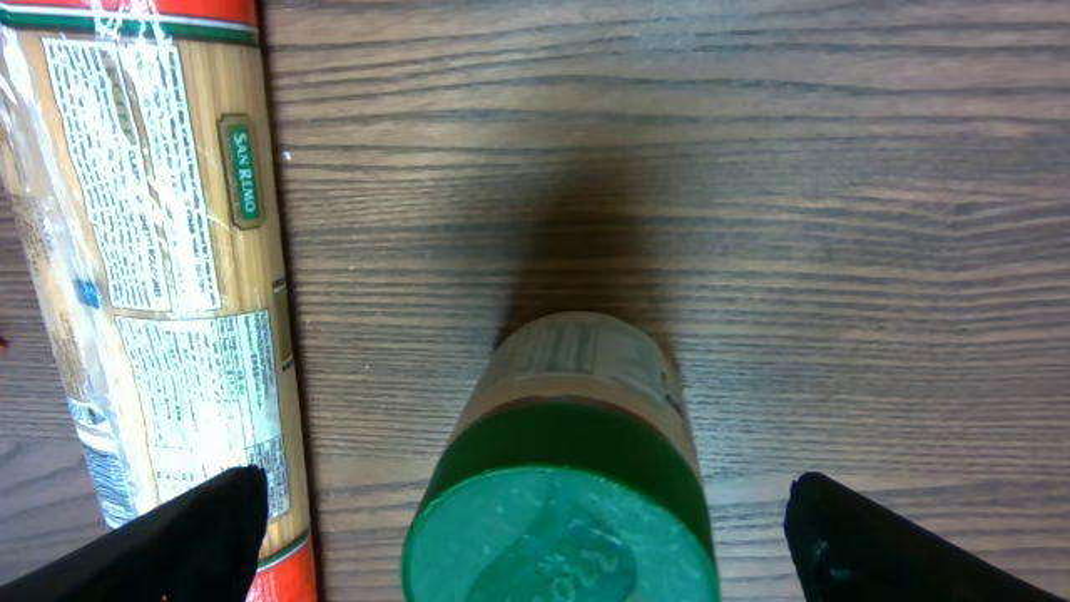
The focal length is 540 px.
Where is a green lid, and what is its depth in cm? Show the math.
Position in the image: (562, 517)
Edges: (423, 500), (704, 500)
Size in the image = 704 - 423 = 281 px
Physical size ≈ 5.5 cm
Depth = focal length * physical size / size in the image = 540 * 5.5 / 281 = 10.6 cm
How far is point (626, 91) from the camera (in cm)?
15.3
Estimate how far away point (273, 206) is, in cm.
17.2
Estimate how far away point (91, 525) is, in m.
0.250
